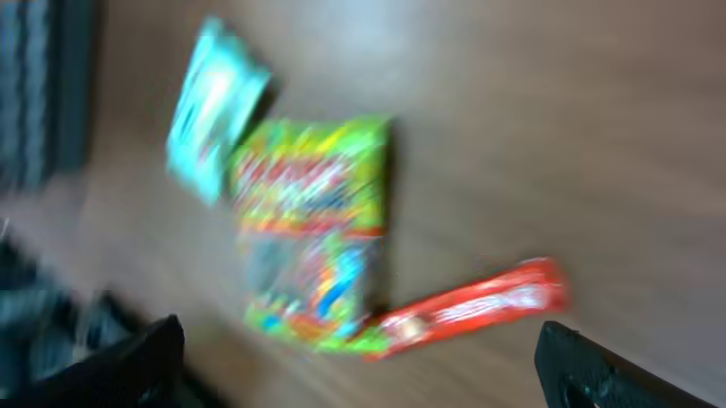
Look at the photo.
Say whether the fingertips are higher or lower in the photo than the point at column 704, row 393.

Higher.

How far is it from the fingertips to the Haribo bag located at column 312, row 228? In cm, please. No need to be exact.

17 cm.

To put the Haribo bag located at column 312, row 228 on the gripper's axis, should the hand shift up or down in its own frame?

Down.

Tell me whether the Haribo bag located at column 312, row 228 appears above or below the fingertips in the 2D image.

Above.

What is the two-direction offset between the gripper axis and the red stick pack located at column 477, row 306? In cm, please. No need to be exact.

Right 7 cm / down 8 cm.

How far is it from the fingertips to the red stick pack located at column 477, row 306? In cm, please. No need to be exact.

16 cm.

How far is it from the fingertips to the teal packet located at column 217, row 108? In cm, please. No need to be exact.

26 cm.

